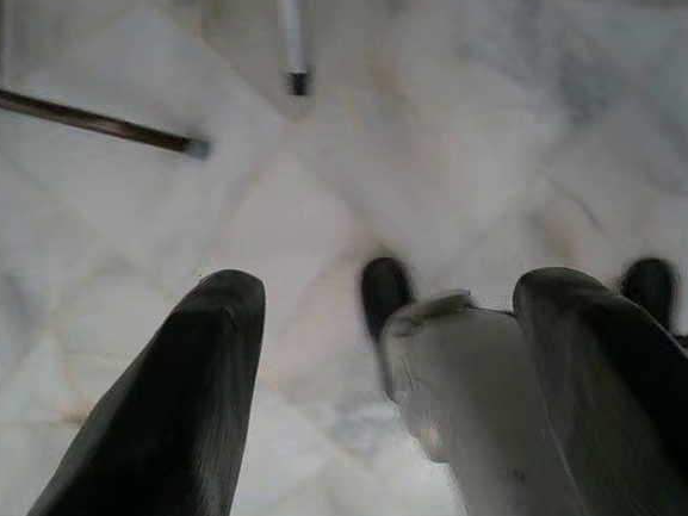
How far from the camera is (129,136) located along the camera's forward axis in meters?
0.564

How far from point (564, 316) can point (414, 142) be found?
566 millimetres

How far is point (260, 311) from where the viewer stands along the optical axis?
0.317 feet

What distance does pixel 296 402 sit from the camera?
658mm

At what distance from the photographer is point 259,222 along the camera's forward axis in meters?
0.643

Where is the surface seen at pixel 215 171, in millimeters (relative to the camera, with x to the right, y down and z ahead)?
(-168, -115, 640)

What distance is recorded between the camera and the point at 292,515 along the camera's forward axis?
2.202ft

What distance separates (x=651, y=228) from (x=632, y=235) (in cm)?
2.6

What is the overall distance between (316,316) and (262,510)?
0.285m

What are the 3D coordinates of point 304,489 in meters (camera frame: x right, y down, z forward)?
(-0.053, 0.318, 0.667)

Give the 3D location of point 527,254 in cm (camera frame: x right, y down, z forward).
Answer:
(24.0, -0.5, 62.3)

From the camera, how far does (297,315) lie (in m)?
0.649

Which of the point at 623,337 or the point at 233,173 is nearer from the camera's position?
the point at 623,337

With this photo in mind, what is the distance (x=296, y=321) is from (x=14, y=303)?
39.3 cm

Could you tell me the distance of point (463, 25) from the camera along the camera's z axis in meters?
0.603

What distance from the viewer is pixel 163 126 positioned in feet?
2.099

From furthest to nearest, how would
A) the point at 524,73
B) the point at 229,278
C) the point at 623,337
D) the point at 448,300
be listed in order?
the point at 524,73 → the point at 448,300 → the point at 229,278 → the point at 623,337

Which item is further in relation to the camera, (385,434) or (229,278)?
(385,434)

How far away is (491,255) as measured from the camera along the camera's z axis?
2.054 ft

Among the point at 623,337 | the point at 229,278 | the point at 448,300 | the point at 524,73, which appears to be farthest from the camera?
the point at 524,73

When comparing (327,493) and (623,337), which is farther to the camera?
(327,493)

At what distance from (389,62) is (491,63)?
0.427 feet

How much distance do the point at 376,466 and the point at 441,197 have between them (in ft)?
1.227
